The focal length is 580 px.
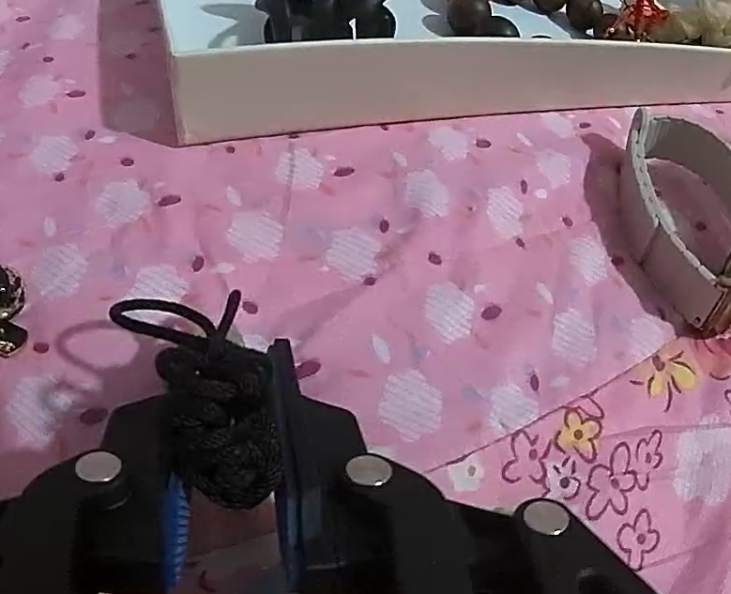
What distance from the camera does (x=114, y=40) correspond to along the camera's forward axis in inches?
7.41

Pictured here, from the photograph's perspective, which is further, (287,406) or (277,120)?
(277,120)

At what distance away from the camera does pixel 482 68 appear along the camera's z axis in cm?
17.6

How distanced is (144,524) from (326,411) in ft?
0.120

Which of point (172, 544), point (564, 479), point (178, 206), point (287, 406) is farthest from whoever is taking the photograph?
point (178, 206)

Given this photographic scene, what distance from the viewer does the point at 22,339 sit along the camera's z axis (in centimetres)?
11.8

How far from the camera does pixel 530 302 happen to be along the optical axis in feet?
0.510

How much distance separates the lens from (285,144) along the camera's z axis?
0.171m

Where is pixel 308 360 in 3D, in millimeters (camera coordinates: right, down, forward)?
(-13, 15, 133)

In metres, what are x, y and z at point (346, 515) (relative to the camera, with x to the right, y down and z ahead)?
(-0.001, 0.030, 0.076)

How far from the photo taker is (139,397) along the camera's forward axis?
4.68 inches

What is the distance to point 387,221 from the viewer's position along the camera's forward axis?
0.530 feet

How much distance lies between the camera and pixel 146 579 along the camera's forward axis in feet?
0.206

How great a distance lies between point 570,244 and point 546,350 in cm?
4.0

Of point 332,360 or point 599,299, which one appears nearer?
point 332,360

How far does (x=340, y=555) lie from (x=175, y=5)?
0.709ft

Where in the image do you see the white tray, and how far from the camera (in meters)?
(420,79), 0.172 meters

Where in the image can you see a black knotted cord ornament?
(223, 436)
